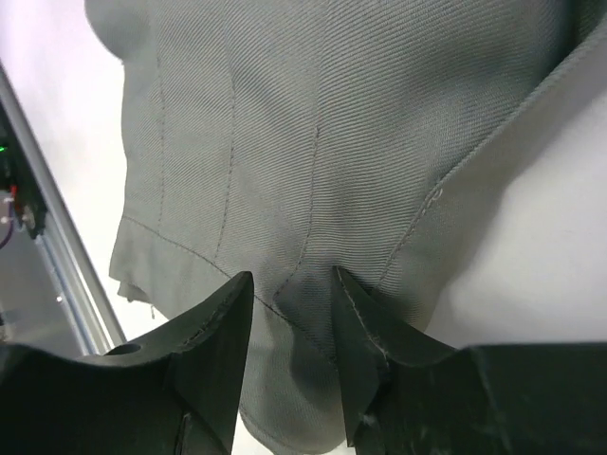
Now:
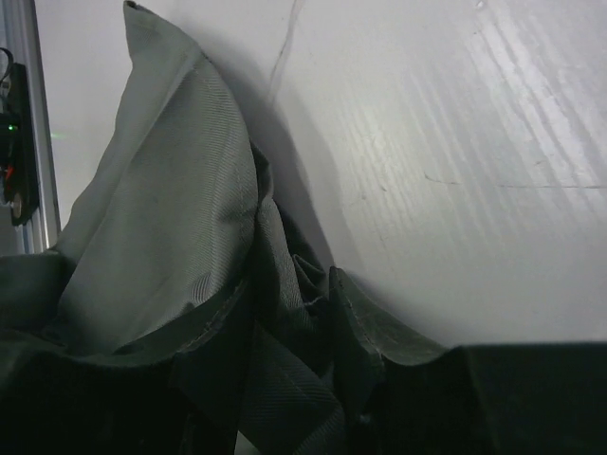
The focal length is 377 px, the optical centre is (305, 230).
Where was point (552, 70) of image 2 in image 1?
out of view
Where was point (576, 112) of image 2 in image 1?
out of view
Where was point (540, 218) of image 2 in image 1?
out of view
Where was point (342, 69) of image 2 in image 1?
out of view
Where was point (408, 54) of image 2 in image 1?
out of view
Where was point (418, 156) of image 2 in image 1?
out of view
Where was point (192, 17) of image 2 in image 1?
out of view
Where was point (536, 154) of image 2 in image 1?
out of view
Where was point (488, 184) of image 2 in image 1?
out of view
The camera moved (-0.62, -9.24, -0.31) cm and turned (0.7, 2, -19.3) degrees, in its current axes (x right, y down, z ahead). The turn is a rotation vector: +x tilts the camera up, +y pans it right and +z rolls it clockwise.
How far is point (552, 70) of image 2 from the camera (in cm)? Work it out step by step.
Match in image 1: out of view, so can't triangulate
Depth: about 10.1 cm
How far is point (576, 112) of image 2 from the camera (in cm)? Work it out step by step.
Match in image 1: out of view, so can't triangulate
Depth: about 9.8 cm
